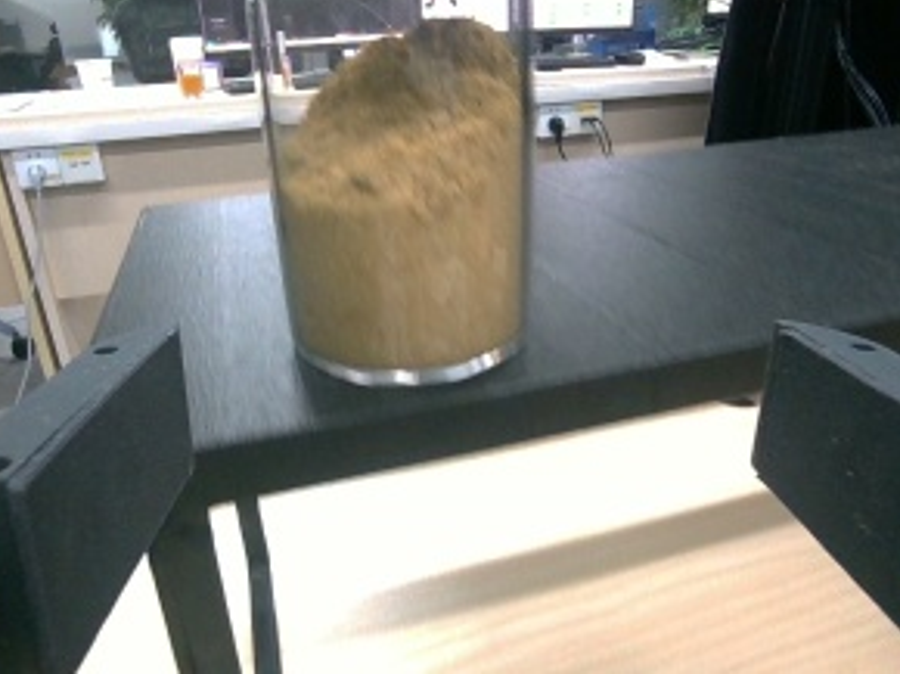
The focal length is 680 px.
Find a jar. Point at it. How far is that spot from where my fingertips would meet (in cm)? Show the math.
Where the fingertips would meet: at (476, 346), depth: about 11.4 cm
Jar: at (389, 10), depth: about 18.0 cm
Forward = object depth - fingertip depth = 18.0 - 11.4 = 6.6 cm
Right of the fingertips: about -1.7 cm
Down from the fingertips: about -8.6 cm
Total distance = sqrt(forward^2 + right^2 + down^2) = sqrt(6.6^2 + (-1.7)^2 + (-8.6)^2) = 11.0 cm
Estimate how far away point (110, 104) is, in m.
1.646
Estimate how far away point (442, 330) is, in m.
0.205
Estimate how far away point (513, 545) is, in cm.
41.3
